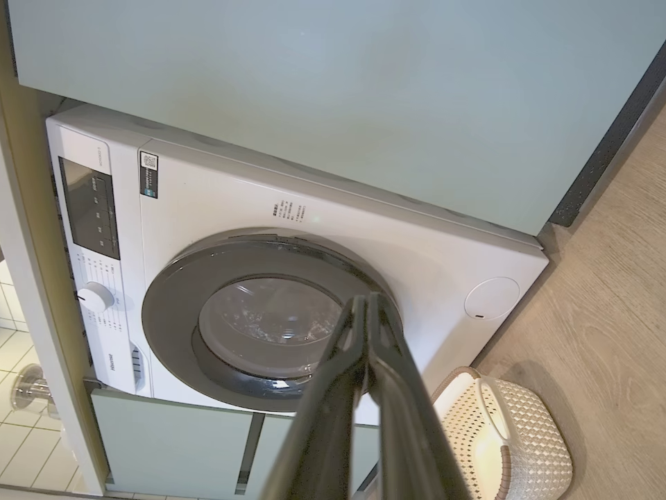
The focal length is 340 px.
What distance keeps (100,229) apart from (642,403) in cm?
85.5

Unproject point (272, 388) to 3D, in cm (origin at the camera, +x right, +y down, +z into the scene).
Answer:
(-13.8, 32.3, 80.0)

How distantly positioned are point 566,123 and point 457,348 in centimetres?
49.7

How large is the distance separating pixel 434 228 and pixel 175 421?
2.636ft

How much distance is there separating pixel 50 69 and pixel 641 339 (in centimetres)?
87.7

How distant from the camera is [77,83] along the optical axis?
1.483 ft

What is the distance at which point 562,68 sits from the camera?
42.8 cm

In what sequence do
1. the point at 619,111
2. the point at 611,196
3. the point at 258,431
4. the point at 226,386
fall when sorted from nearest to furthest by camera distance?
the point at 619,111
the point at 611,196
the point at 226,386
the point at 258,431

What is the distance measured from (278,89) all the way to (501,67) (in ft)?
0.986

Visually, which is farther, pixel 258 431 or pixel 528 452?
pixel 258 431

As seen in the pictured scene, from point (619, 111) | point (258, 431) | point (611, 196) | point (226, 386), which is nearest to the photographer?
point (619, 111)

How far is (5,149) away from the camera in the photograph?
479 millimetres

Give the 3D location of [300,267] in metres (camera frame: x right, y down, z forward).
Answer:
(-0.052, 0.029, 0.566)

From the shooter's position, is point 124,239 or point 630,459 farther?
point 124,239

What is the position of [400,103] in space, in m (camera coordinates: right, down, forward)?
(0.093, -0.201, 0.456)

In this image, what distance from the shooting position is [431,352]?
74.1 cm

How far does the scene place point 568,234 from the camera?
610 millimetres

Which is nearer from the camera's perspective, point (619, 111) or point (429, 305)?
point (619, 111)

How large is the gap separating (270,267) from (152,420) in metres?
0.608

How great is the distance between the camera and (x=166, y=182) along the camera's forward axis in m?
0.514

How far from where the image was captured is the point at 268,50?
425mm

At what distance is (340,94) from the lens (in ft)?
1.478

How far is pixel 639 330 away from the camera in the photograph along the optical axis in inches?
17.24
